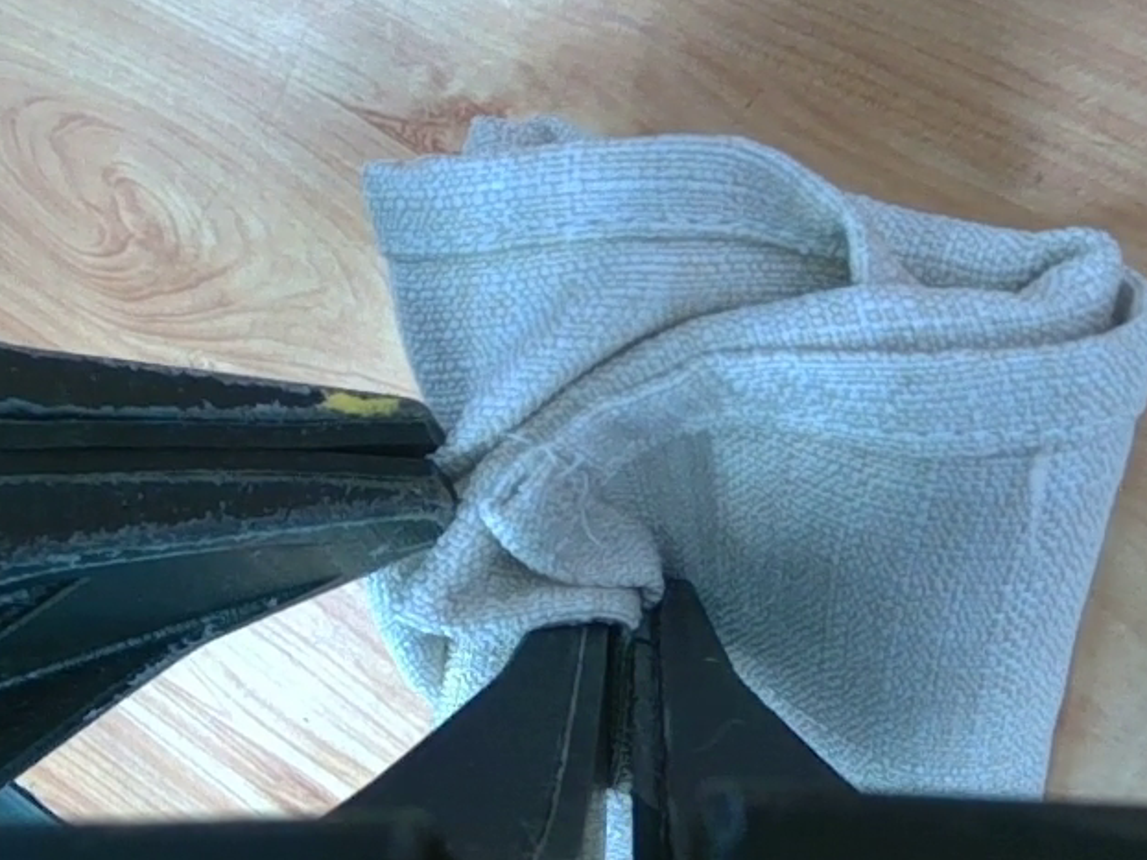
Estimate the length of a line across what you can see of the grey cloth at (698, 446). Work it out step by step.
Real size ≈ 6.8 cm
Edges: (428, 402), (1106, 513)
Size in pixels = √((1106 - 428)² + (513 - 402)²) = 687 px
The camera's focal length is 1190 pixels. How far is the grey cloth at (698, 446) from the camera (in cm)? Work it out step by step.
Distance from the camera = focal length × real size / size in pixels = 1190 × 6.8 / 687 = 11.8 cm
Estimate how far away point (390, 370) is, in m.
0.181
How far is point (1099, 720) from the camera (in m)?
0.147
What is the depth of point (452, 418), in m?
0.121
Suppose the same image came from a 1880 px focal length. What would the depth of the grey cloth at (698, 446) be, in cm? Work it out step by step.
Distance from the camera = focal length × real size / size in pixels = 1880 × 6.8 / 687 = 18.6 cm
